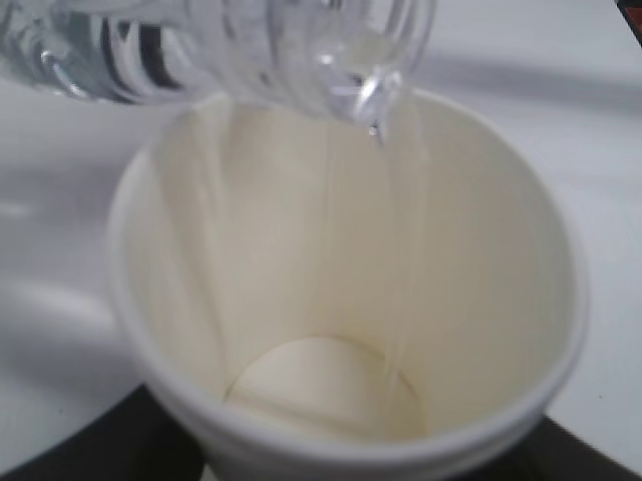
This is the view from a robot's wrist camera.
Q: I'd like to know which is nearer the camera: the point at column 612, row 67 or the point at column 250, row 394. Answer in a sentence.
A: Of the point at column 612, row 67 and the point at column 250, row 394, the one in front from the camera's view is the point at column 250, row 394.
Q: I'd like to know which is nearer the camera: the point at column 578, row 232 or the point at column 25, row 384. Answer in a sentence.
A: Of the point at column 578, row 232 and the point at column 25, row 384, the one in front from the camera's view is the point at column 25, row 384.
Q: I'd like to know which is nearer the camera: the point at column 638, row 338 or the point at column 593, row 28. Answer in a sentence.
A: Of the point at column 638, row 338 and the point at column 593, row 28, the one in front from the camera's view is the point at column 638, row 338.
Q: Estimate how far from the lens the point at column 30, row 323 is. [mm] Answer in a sentence.
A: The camera sees the point at column 30, row 323 at a depth of 186 millimetres.
Q: How far does the point at column 593, row 28 sit from the point at column 25, row 384? [mm] Answer in a sentence.
A: Taking depth into account, the point at column 25, row 384 and the point at column 593, row 28 are 486 millimetres apart.
Q: what is distance between the point at column 30, row 323 and the point at column 612, row 67
[mm] Answer in a sentence.
A: The distance separating the point at column 30, row 323 and the point at column 612, row 67 is roughly 410 millimetres.
